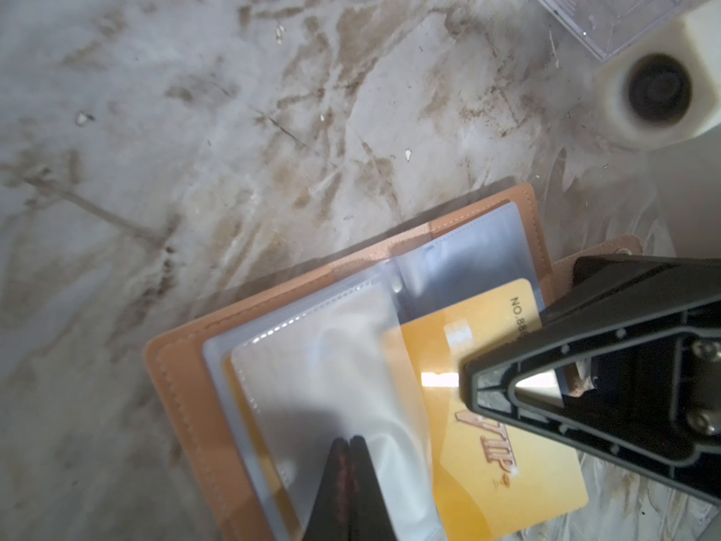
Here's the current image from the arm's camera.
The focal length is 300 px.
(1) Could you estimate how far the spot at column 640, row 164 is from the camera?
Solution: 196 millimeters
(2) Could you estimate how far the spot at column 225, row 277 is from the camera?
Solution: 91 millimeters
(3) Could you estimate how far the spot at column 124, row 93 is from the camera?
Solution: 82 millimeters
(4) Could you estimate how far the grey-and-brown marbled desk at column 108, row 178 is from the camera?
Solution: 80 millimeters
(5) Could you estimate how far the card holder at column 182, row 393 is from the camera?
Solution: 84 millimeters
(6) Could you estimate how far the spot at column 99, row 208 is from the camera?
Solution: 79 millimeters
